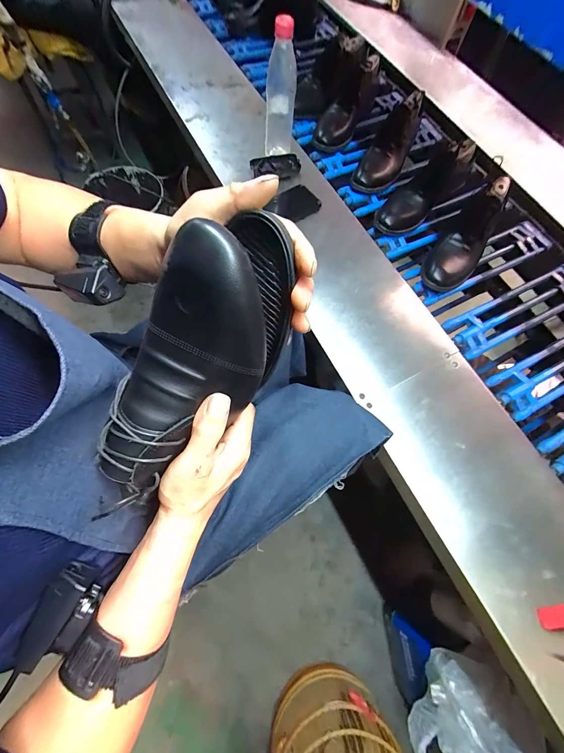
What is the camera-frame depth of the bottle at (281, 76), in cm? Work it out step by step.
Edges: (282, 14), (280, 154)
True span parallel to the image plane ~ 28.4 cm
Apparent span = sqrt((282 - 280)**2 + (154 - 14)**2) = 140 px
Focal length ~ 290 px
Distance = focal length * true span / apparent span = 290 * 28.4 / 140 = 58.8 cm
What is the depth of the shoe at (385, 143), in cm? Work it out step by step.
Edges: (423, 93), (364, 193)
True span parallel to the image plane ~ 28.4 cm
Apparent span = sqrt((423 - 364)**2 + (193 - 93)**2) = 116 px
Distance = focal length * true span / apparent span = 290 * 28.4 / 116 = 71.0 cm
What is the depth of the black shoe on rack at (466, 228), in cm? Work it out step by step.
Edges: (509, 177), (427, 288)
True span parallel to the image plane ~ 30.0 cm
Apparent span = sqrt((509 - 427)**2 + (288 - 177)**2) = 138 px
Distance = focal length * true span / apparent span = 290 * 30.0 / 138 = 63.0 cm
